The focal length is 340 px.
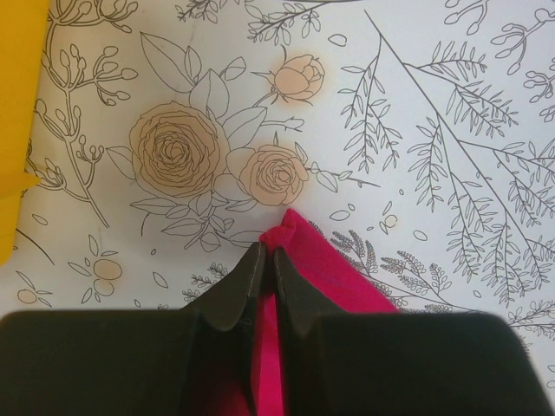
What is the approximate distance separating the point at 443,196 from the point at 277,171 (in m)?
0.074

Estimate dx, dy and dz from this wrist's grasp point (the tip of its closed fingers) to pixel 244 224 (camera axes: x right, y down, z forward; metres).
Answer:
(-0.010, -0.012, 0.001)

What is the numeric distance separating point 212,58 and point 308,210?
7.2 cm

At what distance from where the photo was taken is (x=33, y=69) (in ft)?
0.392

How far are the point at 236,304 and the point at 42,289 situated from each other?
12.5 cm

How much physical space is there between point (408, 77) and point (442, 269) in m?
0.090

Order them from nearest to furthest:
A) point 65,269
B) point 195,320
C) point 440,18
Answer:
point 195,320
point 440,18
point 65,269

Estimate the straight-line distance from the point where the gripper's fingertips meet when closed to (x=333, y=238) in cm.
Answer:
3.1

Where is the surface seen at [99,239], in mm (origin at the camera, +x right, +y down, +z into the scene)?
(-76, 13, 150)

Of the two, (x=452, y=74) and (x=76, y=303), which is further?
(x=76, y=303)

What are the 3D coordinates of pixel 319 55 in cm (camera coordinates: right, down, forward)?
(1.8, -5.8, 12.7)

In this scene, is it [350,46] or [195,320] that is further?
[350,46]

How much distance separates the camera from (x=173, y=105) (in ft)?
0.433

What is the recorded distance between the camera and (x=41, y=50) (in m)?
0.120

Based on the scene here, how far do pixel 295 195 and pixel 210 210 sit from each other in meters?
0.037

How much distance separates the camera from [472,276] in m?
0.164

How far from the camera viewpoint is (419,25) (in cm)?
12.5

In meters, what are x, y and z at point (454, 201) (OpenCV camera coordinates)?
(0.082, -0.004, 0.150)

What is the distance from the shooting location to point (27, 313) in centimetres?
3.4

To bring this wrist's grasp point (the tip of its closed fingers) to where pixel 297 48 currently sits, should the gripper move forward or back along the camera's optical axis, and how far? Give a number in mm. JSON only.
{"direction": "back", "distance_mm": 23}

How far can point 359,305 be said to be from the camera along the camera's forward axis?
16.3 cm

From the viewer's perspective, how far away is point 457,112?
136 mm

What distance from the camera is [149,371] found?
0.031 meters

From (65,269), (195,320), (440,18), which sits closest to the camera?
(195,320)

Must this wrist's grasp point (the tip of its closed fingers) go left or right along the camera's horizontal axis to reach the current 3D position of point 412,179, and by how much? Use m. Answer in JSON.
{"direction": "right", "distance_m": 0.062}

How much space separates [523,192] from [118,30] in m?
0.179

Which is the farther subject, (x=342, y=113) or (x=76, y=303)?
(x=76, y=303)
